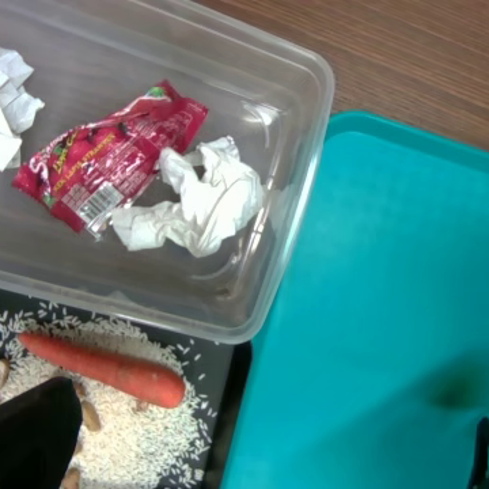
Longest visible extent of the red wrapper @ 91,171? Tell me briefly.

Around 124 mm long.

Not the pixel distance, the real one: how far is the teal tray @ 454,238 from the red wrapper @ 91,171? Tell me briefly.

The distance is about 309 mm.

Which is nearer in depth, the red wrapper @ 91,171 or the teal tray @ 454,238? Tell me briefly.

the red wrapper

